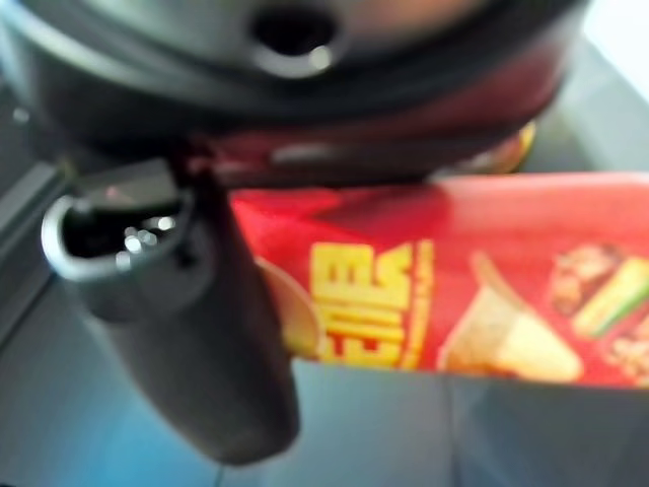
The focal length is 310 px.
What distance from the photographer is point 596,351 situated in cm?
6.6

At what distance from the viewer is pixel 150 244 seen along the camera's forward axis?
0.05 meters

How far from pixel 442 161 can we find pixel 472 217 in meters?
0.01

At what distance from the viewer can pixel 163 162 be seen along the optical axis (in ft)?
0.16

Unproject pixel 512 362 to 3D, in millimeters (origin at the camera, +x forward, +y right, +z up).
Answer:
(68, 42, -24)

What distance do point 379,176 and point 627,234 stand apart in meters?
0.05

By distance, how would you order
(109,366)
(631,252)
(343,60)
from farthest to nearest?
(109,366) → (631,252) → (343,60)

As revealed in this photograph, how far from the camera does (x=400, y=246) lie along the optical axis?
0.07m

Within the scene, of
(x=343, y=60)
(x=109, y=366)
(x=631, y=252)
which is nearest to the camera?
(x=343, y=60)

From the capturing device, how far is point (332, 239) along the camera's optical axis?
0.218ft

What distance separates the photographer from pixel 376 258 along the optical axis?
0.07 metres

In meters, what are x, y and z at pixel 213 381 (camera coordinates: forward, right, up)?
(0.062, -0.022, -0.026)

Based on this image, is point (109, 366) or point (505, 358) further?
point (109, 366)

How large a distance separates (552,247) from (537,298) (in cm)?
1.1

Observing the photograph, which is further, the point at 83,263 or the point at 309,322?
the point at 309,322

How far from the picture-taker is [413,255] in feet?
0.21

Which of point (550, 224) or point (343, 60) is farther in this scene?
point (550, 224)

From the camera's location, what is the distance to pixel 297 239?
6.7cm

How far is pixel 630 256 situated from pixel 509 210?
0.03m

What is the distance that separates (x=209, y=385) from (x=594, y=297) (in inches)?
3.20

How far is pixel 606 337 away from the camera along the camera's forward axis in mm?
65

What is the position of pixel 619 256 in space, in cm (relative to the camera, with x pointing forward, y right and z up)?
(6.2, 6.0, 0.0)

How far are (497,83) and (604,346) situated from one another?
2.38 inches
